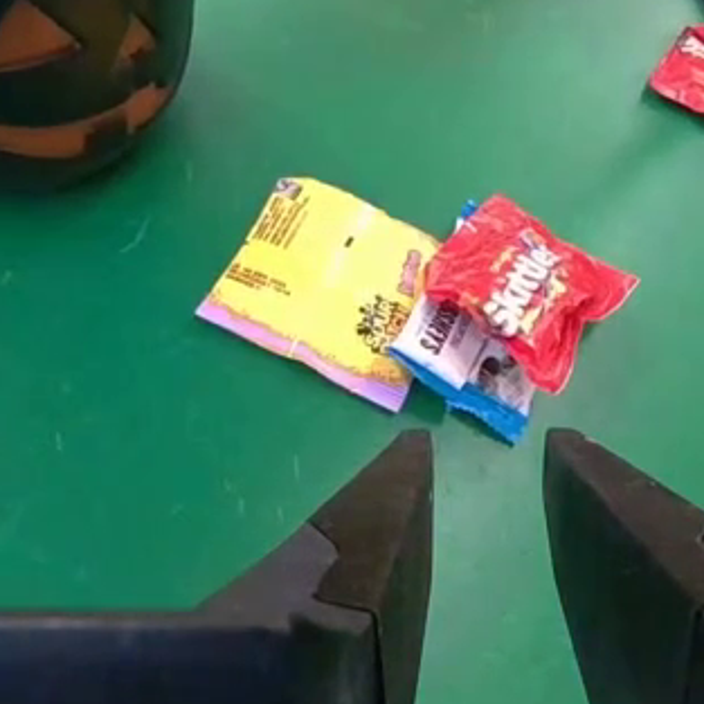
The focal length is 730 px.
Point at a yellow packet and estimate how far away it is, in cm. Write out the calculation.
Location: (318, 264)
Opposite edges: (245, 240), (406, 321)
Size in the image = √((406 - 245)² + (321 - 240)²) = 180 px
Real size ≈ 7.0 cm
Distance from the camera = focal length · real size / size in the image = 730 · 7.0 / 180 = 28.4 cm
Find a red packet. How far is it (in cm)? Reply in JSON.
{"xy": [527, 291], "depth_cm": 28.4}
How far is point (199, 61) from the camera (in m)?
0.33
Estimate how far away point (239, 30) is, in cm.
34.1
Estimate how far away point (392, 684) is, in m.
0.07
